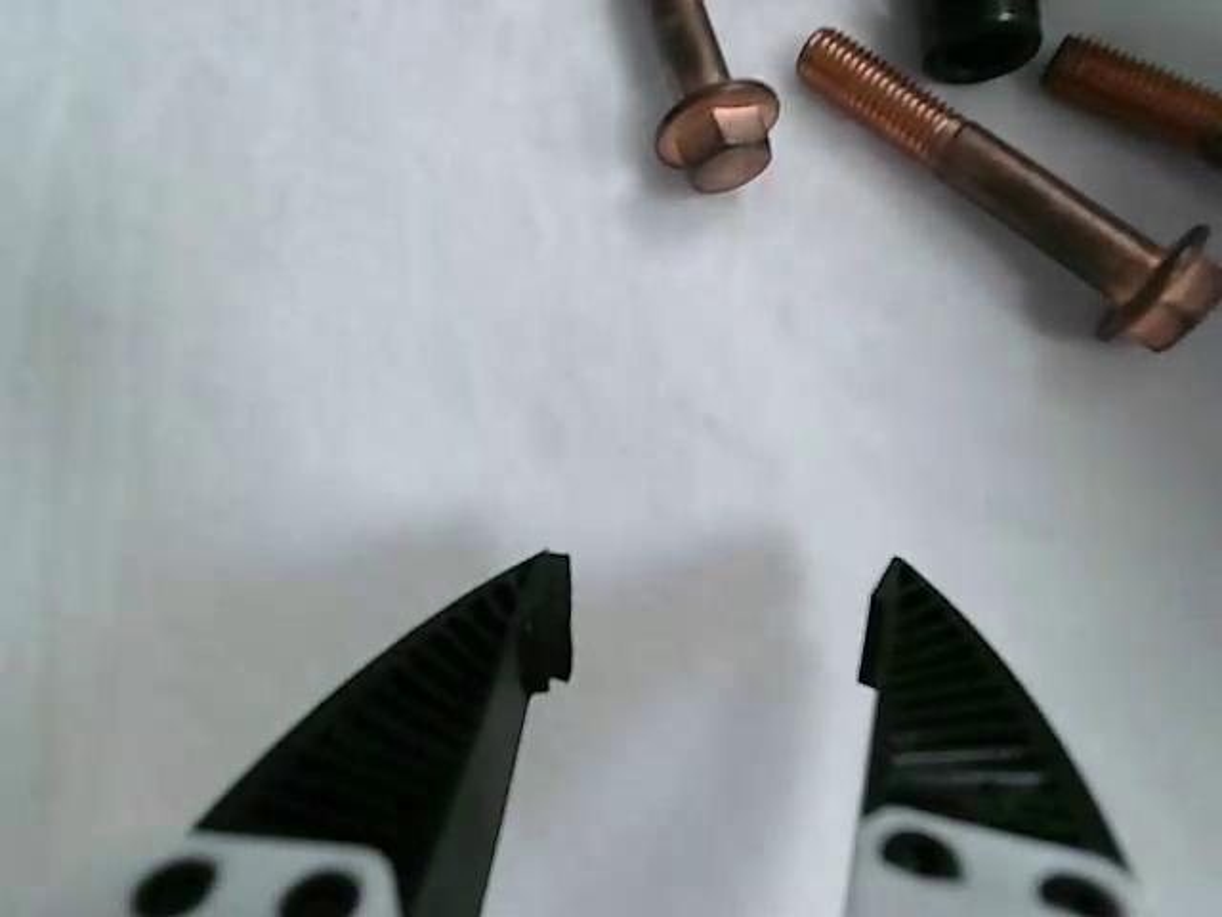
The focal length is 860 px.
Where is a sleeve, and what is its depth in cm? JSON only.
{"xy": [978, 31], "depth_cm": 13.1}
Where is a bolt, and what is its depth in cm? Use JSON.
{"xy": [711, 119], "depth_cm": 13.5}
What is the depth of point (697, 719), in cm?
13.3
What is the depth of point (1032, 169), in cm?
13.4
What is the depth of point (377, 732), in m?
0.093
